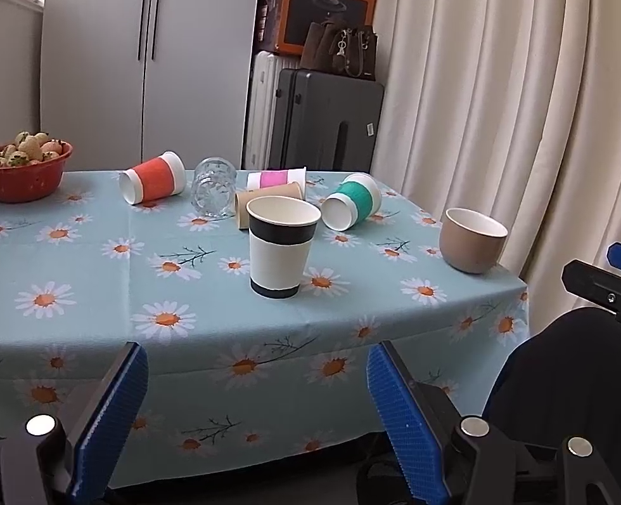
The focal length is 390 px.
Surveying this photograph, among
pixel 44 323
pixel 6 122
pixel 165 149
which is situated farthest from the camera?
pixel 165 149

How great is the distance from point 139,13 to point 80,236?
1494 mm

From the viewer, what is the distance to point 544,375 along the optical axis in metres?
0.291

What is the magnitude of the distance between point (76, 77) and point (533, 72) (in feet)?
5.852

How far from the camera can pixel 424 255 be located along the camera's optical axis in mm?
576

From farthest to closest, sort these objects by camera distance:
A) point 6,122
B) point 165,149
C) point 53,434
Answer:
point 165,149, point 6,122, point 53,434

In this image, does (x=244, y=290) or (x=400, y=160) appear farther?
(x=400, y=160)

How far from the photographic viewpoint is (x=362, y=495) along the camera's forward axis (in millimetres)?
604

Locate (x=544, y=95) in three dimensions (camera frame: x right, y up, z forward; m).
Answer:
(0.632, 0.405, 0.844)

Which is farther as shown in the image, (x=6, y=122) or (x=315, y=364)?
(x=6, y=122)

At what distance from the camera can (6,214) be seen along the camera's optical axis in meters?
0.464

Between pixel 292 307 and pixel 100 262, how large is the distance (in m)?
0.231

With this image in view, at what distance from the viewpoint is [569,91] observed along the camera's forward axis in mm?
774

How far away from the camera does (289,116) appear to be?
1.530 metres

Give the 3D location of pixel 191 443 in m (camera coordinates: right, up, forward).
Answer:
(-0.132, -0.222, 0.400)

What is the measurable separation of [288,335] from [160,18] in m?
1.701

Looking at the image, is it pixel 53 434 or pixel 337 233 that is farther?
pixel 337 233

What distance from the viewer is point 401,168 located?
1.529 metres

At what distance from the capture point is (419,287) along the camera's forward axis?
0.485m

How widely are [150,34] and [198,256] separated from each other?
60.30 inches

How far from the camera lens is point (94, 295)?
35.4cm

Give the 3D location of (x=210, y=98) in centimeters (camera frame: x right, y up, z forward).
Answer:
(-46.8, 74.6, 174.9)

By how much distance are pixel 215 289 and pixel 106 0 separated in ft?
5.482
